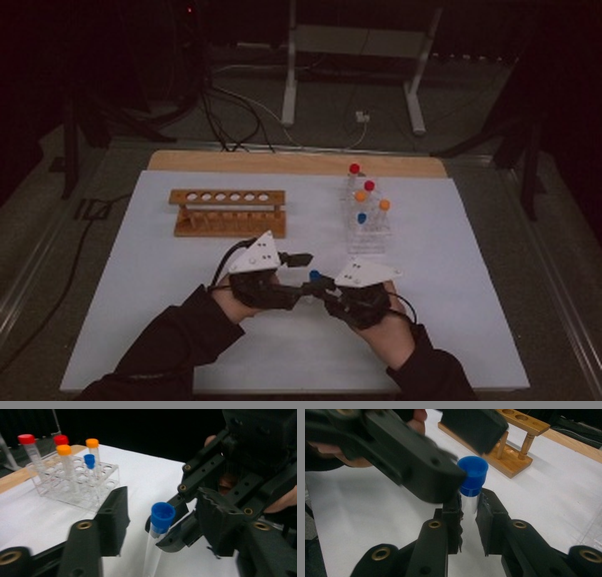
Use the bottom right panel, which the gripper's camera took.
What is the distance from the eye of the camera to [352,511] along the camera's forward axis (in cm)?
23.6

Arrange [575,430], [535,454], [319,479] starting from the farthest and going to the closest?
[575,430] > [535,454] > [319,479]

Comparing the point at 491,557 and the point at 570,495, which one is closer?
the point at 491,557

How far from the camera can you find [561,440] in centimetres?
41.8

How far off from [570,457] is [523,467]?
0.137m

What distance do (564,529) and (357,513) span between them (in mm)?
315

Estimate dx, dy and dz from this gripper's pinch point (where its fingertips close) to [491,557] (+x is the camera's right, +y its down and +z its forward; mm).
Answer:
(41, 77, 85)

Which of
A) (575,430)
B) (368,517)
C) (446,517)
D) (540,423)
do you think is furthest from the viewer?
(575,430)

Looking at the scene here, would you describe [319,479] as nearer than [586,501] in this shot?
No

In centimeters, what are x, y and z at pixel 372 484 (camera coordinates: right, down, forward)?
(-14.6, -1.5, 27.4)

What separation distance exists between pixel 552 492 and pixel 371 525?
304mm

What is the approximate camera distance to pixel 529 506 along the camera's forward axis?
9.80 inches

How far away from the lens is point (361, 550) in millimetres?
199

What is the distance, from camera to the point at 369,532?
21.5 centimetres

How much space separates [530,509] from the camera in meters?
0.246

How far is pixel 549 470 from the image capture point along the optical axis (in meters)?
0.306

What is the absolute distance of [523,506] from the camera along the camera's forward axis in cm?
24.9

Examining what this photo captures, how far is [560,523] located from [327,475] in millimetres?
413

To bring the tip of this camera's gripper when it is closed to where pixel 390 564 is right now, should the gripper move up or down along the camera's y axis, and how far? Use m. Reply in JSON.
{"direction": "down", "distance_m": 0.017}

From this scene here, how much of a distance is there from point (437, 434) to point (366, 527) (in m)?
0.271

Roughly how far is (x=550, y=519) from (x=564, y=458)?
18.0cm

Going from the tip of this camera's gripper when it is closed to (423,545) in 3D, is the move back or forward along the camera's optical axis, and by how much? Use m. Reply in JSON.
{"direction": "back", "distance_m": 0.057}

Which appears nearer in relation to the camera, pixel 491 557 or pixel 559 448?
pixel 491 557

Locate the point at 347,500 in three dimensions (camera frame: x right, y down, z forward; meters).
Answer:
(-0.175, 0.013, 0.250)

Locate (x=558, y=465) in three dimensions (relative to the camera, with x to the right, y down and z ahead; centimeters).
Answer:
(22.0, -5.8, 31.7)

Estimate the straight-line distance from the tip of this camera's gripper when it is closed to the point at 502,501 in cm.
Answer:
16.1

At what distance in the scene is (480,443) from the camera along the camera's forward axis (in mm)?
98
